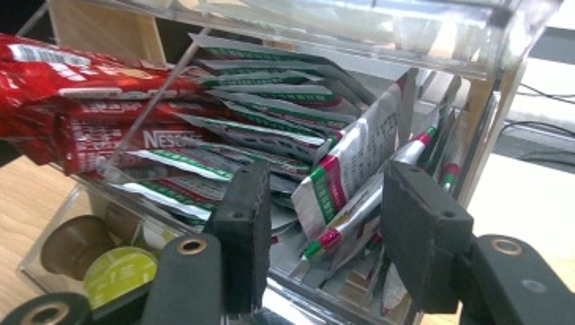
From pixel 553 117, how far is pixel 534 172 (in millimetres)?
1573

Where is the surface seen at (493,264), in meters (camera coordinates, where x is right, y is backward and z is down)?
(0.037, -0.061, 0.019)

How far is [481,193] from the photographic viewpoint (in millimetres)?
403

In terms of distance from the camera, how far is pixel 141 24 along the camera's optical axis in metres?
0.277

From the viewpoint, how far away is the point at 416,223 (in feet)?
0.261

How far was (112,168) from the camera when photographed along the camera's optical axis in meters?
0.146

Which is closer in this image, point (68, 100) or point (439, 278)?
point (439, 278)

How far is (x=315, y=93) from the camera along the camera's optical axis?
15.0cm

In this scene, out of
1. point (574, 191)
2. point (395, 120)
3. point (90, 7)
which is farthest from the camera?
point (574, 191)

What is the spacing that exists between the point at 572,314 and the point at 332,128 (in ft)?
0.382

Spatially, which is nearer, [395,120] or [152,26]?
[395,120]

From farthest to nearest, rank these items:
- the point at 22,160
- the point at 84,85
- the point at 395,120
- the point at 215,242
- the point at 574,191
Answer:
the point at 22,160
the point at 574,191
the point at 395,120
the point at 84,85
the point at 215,242

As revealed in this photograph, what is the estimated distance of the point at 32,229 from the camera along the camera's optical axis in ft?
1.285

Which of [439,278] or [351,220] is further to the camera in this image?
[351,220]

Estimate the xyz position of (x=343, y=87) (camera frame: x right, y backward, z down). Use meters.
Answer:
(0.025, -0.153, -0.033)

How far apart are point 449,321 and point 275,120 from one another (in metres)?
0.248

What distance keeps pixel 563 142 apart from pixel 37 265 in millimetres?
1882

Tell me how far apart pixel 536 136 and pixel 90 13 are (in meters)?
1.809

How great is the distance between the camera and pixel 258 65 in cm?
15.6

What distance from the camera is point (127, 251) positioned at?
9.61 inches

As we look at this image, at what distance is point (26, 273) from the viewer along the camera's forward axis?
9.94 inches

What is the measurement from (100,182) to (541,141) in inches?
71.91

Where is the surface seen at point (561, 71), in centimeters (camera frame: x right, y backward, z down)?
(161.3, -196.4, -53.5)
